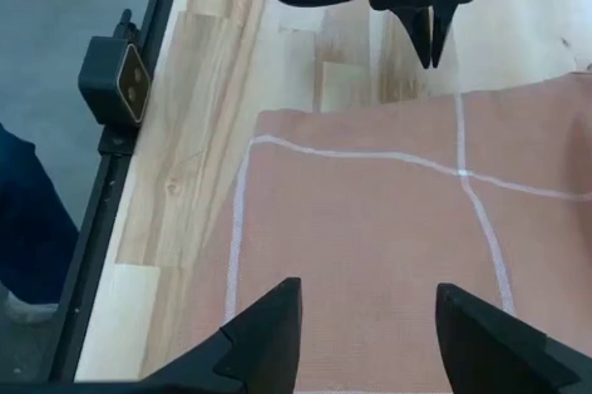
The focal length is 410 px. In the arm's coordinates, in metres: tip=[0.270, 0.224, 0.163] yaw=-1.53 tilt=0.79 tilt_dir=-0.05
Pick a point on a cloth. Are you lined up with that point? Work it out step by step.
Cloth: at (433, 251)
Going straight down, the gripper lands at: (324, 363)
Gap right in the image ≈ 0.082 m
Gap up in the image ≈ 0.083 m
Image right, in the arm's axes = (cos(yaw), sin(yaw)) = (cos(-1.53), sin(-1.53)) = (0.041, -0.999)
Image up, in the arm's axes = (-sin(yaw), cos(yaw)) = (0.999, 0.041)
Move = gap right · image right + gap up · image up = 0.082 · (0.041, -0.999) + 0.083 · (0.999, 0.041) = (0.086, -0.079) m
Target = tip + move = (0.270, 0.224) + (0.086, -0.079) = (0.356, 0.145) m
Length of the move = √(0.086² + (-0.079)²) = 0.117 m
Lined up (within 0.02 m)? 0.117 ≥ 0.02, so no
